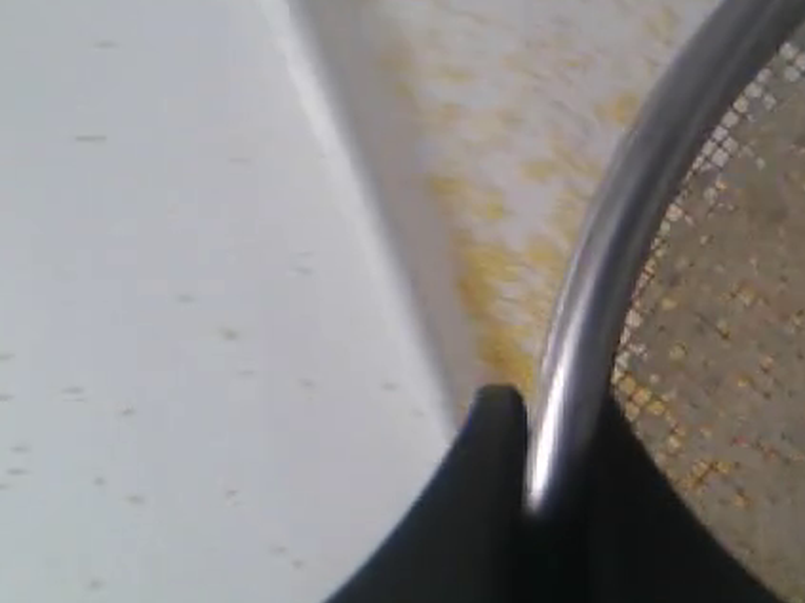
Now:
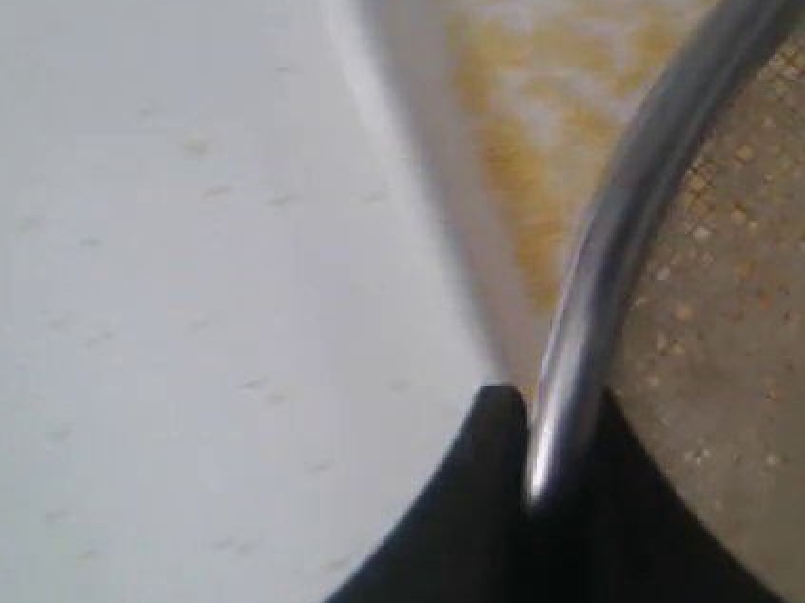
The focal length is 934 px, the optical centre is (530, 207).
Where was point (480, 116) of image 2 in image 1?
[471, 313]
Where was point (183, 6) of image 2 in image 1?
[216, 195]
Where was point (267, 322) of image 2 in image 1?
[259, 487]
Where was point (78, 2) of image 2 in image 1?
[119, 185]
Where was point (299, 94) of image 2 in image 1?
[312, 280]
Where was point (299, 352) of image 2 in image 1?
[285, 516]
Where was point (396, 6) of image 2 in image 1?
[408, 212]
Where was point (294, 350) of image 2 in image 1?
[280, 514]
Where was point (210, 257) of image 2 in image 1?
[213, 424]
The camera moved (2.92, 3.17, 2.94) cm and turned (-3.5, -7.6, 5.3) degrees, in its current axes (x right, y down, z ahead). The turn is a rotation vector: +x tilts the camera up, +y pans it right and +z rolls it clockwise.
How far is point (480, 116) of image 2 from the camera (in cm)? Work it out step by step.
In image 1: (471, 313)
Lens distortion: small
Without the rotation = (471, 313) rotated by (3.5, 7.6, -5.3) degrees = (602, 255)
Parallax in y = 255 − 116 = 139 px
Pixels from centre = 255 − 207 = 48 px
Depth = (focal length × move down − pixels from centre × move ahead) ÷ parallax = (934 × 3.17 − 48 × 2.94) ÷ 139 = (2960.78 − 141.12) ÷ 139 = 2819.66 ÷ 139 = 20.3 cm
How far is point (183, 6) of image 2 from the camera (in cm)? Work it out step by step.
In image 1: (216, 195)
Lens distortion: small
Without the rotation = (216, 195) rotated by (3.5, 7.6, -5.3) degrees = (346, 162)
Parallax in x = 346 − 183 = 163 px
Pixels from centre = 346 − 530 = -184 px
Depth = (focal length × move right − pixels from centre × move ahead) ÷ parallax = (934 × 2.92 − (-184) × 2.94) ÷ 163 = (2727.28 − (-540.96)) ÷ 163 = 3268.24 ÷ 163 = 20.1 cm
